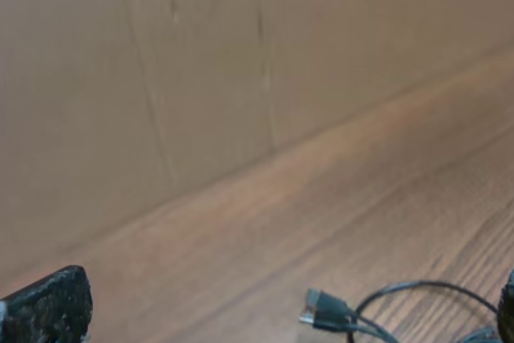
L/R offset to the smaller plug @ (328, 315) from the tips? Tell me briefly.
2.6 cm right to line up with the smaller plug @ (328, 315).

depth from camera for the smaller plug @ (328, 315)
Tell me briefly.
Approximately 37.4 cm.

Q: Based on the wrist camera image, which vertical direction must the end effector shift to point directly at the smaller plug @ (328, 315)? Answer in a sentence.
Nudge it down.

